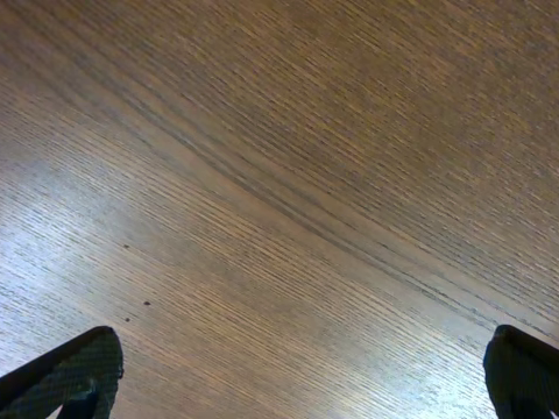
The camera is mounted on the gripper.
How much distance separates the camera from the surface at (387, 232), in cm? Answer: about 17.5 cm
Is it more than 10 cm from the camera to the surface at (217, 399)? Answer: yes
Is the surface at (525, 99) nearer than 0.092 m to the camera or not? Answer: no
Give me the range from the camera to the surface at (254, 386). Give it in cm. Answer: about 21.3 cm
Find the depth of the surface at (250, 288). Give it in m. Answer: about 0.195 m
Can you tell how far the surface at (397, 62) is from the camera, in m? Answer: about 0.153 m
